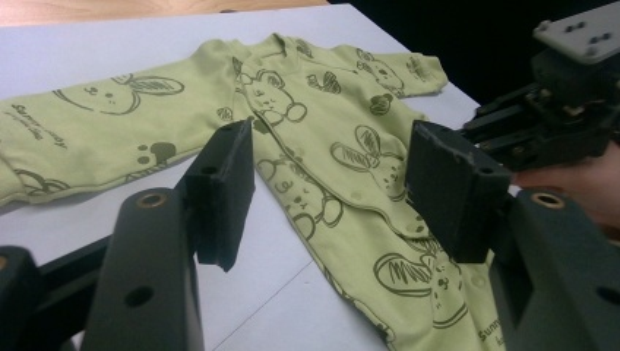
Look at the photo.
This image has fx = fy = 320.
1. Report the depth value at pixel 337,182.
0.280 metres
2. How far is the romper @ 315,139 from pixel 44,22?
0.282 metres
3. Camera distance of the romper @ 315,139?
0.308 metres
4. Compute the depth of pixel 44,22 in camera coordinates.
0.302 metres
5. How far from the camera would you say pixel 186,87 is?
0.289 metres
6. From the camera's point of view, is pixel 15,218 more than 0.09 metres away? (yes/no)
yes
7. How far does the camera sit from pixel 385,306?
0.214 metres
